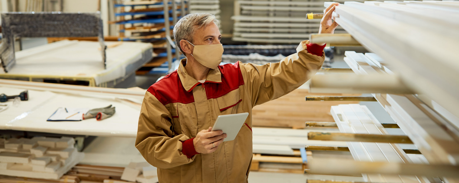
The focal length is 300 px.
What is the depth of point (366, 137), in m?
1.021
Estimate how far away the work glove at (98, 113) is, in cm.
298.8
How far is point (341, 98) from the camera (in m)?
1.600
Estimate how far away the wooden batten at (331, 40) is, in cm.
100.8
